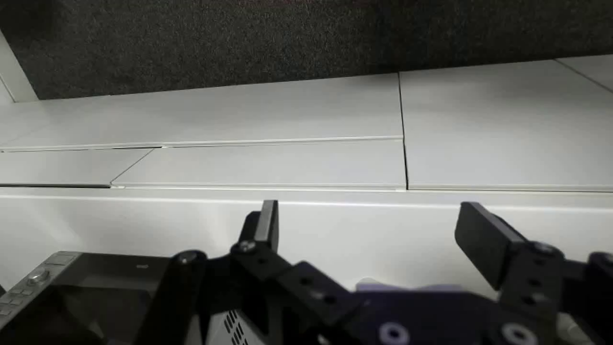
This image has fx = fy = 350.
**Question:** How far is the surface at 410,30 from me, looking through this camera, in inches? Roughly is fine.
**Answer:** Approx. 47 in

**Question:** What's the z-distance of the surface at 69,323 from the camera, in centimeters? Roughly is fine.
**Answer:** Approx. 63 cm

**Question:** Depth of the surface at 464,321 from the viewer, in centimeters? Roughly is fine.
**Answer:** Approx. 9 cm

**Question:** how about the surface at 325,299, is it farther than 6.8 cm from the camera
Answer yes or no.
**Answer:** Yes

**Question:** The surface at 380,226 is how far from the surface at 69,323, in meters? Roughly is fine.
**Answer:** Approx. 0.57 m

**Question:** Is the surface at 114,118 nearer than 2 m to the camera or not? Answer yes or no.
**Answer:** Yes

